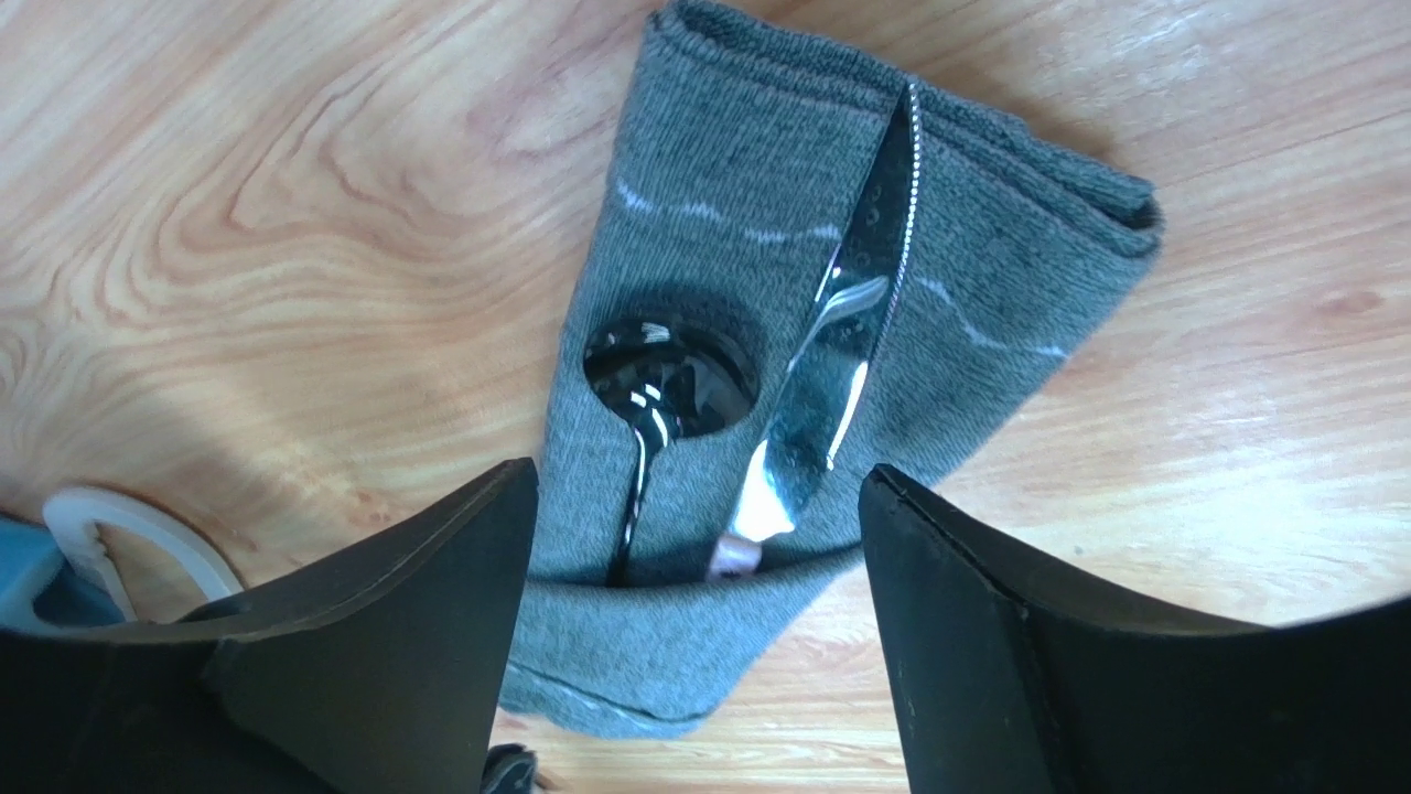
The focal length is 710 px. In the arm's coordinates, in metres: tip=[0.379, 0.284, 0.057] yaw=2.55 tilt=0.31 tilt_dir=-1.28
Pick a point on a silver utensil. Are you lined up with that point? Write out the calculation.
Silver utensil: at (860, 288)
Going straight down, the gripper lands at: (714, 415)
Error right in the image ≈ 0.029 m
Error up in the image ≈ 0.036 m
Image right, in the arm's axes = (cos(yaw), sin(yaw)) = (cos(2.55), sin(2.55)) = (-0.830, 0.558)
Image up, in the arm's axes = (-sin(yaw), cos(yaw)) = (-0.558, -0.830)
Move = error right × image right + error up × image up = 0.029 × (-0.830, 0.558) + 0.036 × (-0.558, -0.830) = (-0.044, -0.014) m
Target = tip + move = (0.379, 0.284) + (-0.044, -0.014) = (0.335, 0.270) m
Distance to move = √((-0.044)² + (-0.014)²) = 0.046 m
Lined up (within 0.02 m)? 0.046 ≥ 0.02, so no
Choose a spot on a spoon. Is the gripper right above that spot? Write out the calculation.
Spoon: at (668, 373)
Going straight down, the gripper lands at: (714, 415)
Error right in the image ≈ -0.009 m
Error up in the image ≈ 0.011 m
Image right, in the arm's axes = (cos(yaw), sin(yaw)) = (cos(2.55), sin(2.55)) = (-0.830, 0.558)
Image up, in the arm's axes = (-sin(yaw), cos(yaw)) = (-0.558, -0.830)
Move = error right × image right + error up × image up = -0.009 × (-0.830, 0.558) + 0.011 × (-0.558, -0.830) = (0.001, -0.014) m
Target = tip + move = (0.379, 0.284) + (0.001, -0.014) = (0.380, 0.270) m
Distance to move = √(0.001² + (-0.014)²) = 0.014 m
Lined up (within 0.02 m)? 0.014 < 0.02, so yes
